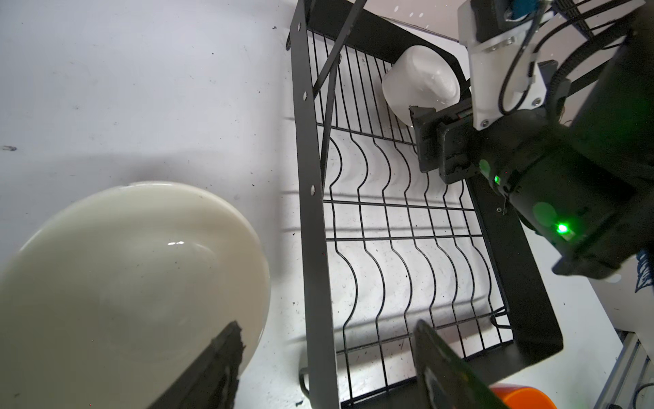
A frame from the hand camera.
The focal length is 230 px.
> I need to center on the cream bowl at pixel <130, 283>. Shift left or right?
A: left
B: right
A
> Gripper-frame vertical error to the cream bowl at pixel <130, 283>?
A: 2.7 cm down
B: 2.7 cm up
A
